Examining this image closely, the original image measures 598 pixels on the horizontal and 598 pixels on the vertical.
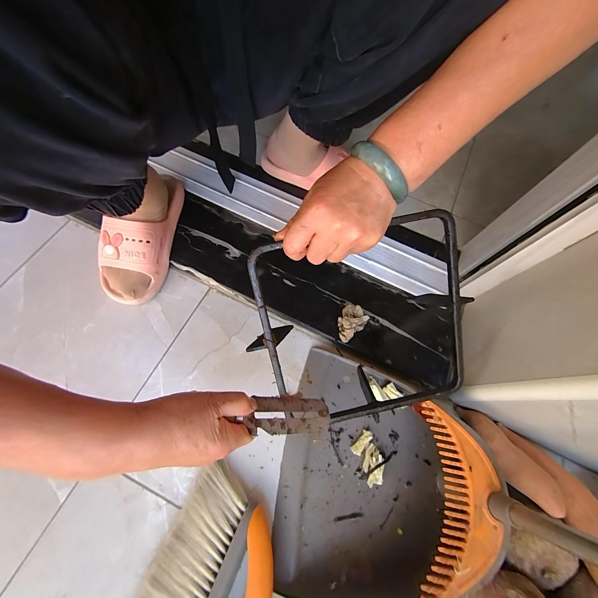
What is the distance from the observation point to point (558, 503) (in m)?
0.291

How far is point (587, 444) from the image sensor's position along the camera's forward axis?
29.8cm

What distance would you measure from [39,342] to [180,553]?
0.350m

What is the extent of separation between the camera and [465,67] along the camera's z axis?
0.185m

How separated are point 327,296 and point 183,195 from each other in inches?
12.90

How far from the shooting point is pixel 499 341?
1.051ft

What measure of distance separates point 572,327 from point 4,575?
2.150 ft

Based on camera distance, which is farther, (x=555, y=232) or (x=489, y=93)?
(x=555, y=232)

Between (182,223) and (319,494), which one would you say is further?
(182,223)

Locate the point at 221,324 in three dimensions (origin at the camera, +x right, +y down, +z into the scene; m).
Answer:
(-0.125, 0.041, 0.414)

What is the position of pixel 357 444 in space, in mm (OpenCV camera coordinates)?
(80, 200, 351)

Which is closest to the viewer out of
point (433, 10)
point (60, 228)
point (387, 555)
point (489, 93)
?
point (433, 10)

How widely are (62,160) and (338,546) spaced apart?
45.4cm

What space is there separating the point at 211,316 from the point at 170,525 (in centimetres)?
26.8

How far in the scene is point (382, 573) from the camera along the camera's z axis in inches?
12.01

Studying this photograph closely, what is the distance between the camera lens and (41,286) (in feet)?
1.374

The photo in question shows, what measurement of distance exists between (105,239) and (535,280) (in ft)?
1.936

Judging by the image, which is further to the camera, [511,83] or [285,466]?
[285,466]

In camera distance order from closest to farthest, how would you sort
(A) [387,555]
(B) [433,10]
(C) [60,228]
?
(B) [433,10] < (A) [387,555] < (C) [60,228]

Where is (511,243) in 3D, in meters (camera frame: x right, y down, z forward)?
(0.278, -0.073, 0.335)

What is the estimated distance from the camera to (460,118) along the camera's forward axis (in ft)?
0.643

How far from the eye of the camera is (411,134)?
20.4 cm

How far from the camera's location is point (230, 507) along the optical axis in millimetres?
310
